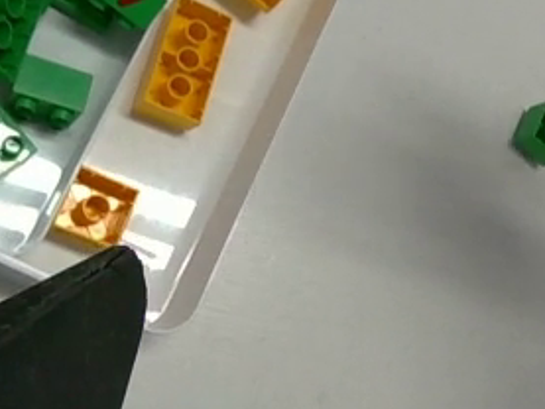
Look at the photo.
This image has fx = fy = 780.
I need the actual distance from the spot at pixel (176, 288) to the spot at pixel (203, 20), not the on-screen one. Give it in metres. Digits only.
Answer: 0.144
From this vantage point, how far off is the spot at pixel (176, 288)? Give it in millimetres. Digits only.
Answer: 413
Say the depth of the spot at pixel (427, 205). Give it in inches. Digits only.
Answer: 19.4
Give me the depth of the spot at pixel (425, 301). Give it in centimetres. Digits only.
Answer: 48.3
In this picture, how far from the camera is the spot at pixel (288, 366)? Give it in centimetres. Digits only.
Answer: 43.8
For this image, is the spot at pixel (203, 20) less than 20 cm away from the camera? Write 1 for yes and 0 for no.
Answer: 0
